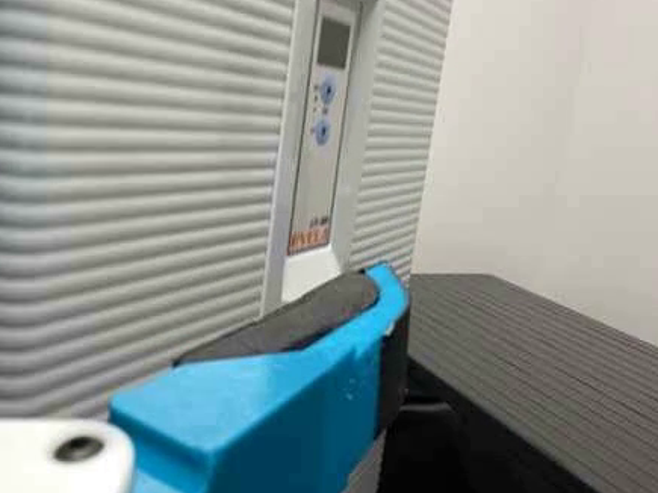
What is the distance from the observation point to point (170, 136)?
21.1 cm

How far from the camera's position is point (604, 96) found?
0.843 m

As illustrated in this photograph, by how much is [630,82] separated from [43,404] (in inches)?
31.30

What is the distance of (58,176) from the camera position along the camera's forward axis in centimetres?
17.9

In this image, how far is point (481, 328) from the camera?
0.533 m

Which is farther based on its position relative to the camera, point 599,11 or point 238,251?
point 599,11

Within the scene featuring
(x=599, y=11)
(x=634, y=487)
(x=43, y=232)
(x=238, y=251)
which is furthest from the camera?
(x=599, y=11)

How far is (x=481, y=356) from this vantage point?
0.475 meters

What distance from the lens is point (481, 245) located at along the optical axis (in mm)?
826

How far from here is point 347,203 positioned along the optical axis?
1.070 ft

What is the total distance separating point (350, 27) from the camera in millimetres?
295

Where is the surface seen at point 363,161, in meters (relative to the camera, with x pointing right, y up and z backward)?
(0.017, 0.042, -0.333)

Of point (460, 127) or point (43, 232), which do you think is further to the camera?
point (460, 127)

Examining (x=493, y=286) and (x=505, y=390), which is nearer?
(x=505, y=390)

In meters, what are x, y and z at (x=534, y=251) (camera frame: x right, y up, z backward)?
(0.256, -0.006, -0.872)

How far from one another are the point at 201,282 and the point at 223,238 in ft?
0.058

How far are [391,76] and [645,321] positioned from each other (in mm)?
625

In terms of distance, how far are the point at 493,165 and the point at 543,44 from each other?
0.152 m

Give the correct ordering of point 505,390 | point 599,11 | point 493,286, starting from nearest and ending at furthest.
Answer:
point 505,390 → point 493,286 → point 599,11

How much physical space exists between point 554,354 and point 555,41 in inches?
17.79

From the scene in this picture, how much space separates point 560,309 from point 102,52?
0.524 meters

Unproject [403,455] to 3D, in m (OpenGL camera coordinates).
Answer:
(0.060, -0.172, -0.580)

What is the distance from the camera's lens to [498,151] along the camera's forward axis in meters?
0.804
